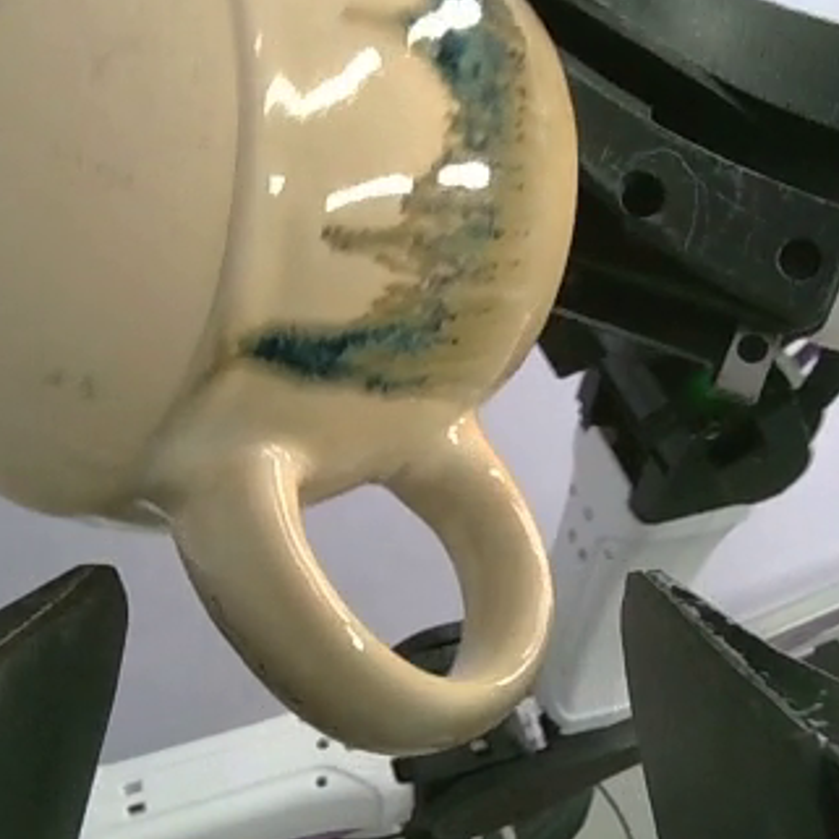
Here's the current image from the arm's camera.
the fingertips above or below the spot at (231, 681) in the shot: above
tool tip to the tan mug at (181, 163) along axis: 9 millimetres
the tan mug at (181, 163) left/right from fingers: left 17 millimetres
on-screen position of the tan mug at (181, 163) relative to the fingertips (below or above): above
